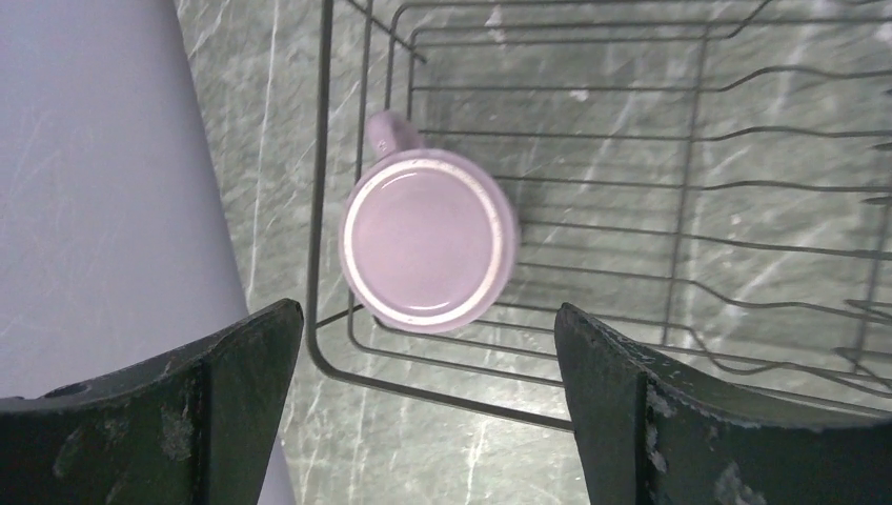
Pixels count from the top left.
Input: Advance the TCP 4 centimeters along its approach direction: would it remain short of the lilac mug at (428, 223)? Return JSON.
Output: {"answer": true}
